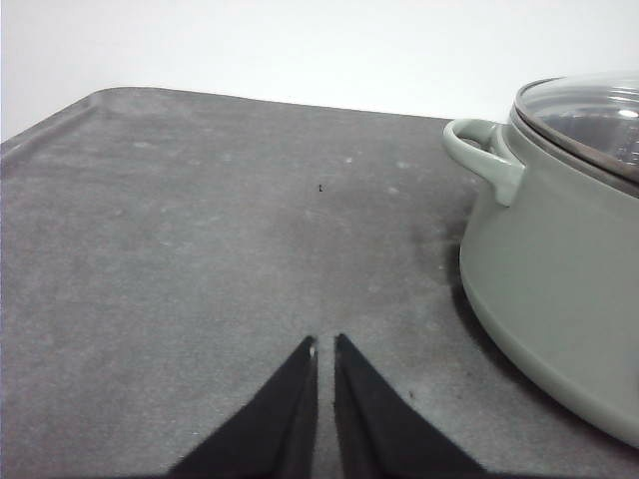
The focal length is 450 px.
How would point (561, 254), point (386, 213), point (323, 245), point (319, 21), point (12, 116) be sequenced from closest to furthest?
point (561, 254)
point (323, 245)
point (386, 213)
point (319, 21)
point (12, 116)

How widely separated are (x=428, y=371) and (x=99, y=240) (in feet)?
0.876

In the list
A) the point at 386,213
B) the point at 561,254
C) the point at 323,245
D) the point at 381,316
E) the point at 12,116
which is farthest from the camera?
the point at 12,116

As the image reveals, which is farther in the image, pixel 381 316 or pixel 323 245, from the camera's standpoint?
pixel 323 245

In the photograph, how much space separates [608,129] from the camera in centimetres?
33.2

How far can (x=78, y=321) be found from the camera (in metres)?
0.284

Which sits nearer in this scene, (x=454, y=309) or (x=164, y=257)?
(x=454, y=309)

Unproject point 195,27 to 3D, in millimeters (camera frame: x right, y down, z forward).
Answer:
(-201, -310, 667)

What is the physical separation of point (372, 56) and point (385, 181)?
0.273 metres

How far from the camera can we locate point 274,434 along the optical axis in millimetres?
81

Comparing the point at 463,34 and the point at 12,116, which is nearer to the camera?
the point at 463,34

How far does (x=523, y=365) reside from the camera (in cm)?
25.4

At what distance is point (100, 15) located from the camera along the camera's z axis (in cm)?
66.3

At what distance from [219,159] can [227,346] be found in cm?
29.1

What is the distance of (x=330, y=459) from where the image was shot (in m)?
0.221

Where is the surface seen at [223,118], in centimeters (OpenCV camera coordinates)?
(-15.2, -16.8, 63.3)

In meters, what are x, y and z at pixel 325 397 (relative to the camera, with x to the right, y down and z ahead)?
(-0.004, 0.088, 0.252)

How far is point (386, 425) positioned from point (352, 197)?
1.280ft

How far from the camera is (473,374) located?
27.7cm

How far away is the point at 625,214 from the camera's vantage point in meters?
0.190

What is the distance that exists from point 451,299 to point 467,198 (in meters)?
0.184

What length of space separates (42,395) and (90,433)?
0.128 feet

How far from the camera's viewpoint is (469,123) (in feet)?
0.961
